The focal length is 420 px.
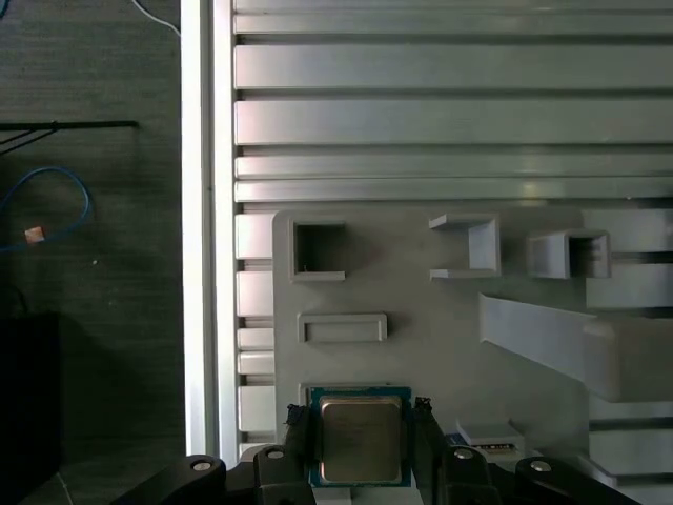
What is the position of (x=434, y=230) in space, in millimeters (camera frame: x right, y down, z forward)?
(67, -18, 287)

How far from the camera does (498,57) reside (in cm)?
29.7

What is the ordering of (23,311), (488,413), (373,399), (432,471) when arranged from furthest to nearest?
(23,311), (488,413), (373,399), (432,471)

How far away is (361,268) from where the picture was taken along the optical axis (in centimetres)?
28.5

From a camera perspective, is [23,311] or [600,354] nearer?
[600,354]

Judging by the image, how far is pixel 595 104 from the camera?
0.299 m

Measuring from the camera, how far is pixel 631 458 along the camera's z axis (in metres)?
0.295

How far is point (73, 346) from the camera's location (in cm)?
111.3

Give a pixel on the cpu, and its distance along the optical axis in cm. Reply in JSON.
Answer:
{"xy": [360, 436], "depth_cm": 14.8}

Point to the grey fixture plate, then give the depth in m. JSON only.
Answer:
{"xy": [421, 348], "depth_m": 0.285}

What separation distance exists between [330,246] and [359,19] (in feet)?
0.538

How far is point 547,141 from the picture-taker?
297 mm

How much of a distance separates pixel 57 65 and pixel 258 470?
1.404m

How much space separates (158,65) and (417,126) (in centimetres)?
109.3

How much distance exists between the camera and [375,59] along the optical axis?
0.964 ft

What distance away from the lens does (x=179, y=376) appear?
3.686 feet

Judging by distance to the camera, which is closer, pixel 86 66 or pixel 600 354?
pixel 600 354

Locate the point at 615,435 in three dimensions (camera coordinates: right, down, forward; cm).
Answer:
(20.0, 12.7, 29.5)

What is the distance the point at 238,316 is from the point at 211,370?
0.140 ft
